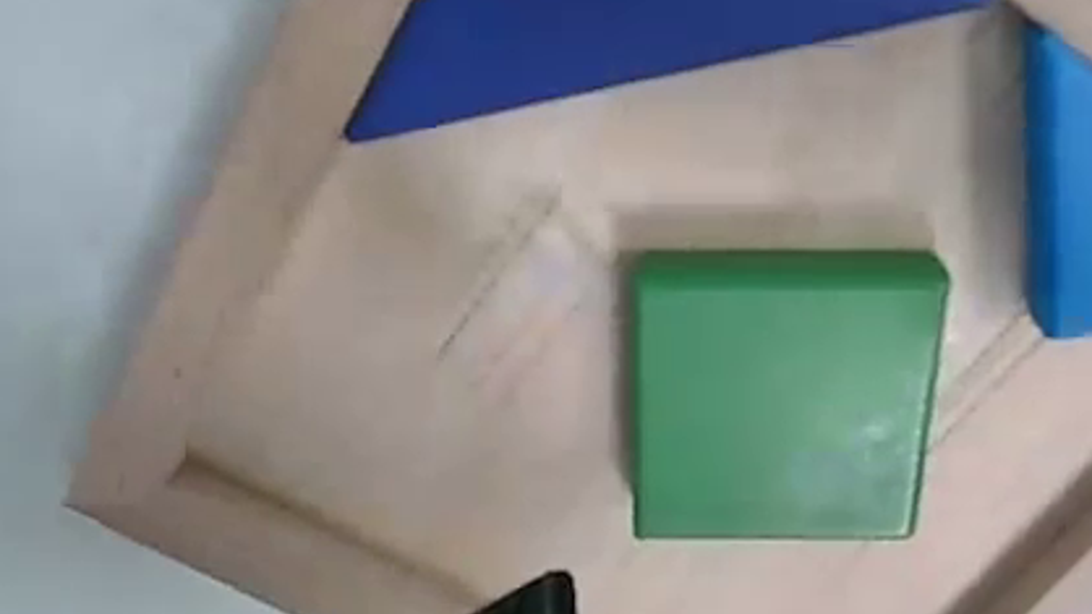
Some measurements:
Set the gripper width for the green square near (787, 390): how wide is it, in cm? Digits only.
3.7
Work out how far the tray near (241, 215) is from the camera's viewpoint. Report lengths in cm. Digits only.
13.6
